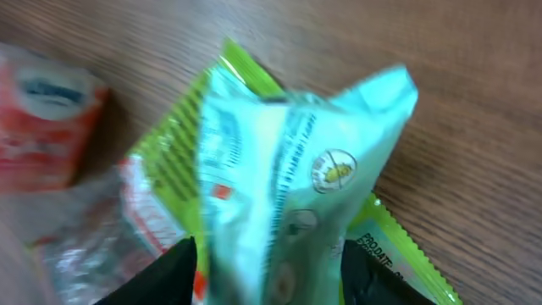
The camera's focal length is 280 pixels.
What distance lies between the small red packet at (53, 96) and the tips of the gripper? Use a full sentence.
The small red packet at (53, 96) lies roughly 5.2 inches from the fingertips.

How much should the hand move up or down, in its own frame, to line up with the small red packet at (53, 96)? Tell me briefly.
Move 1.6 inches up.

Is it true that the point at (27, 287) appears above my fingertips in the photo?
No.

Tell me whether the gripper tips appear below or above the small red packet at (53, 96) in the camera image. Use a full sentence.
The gripper tips appear below the small red packet at (53, 96) in the camera image.

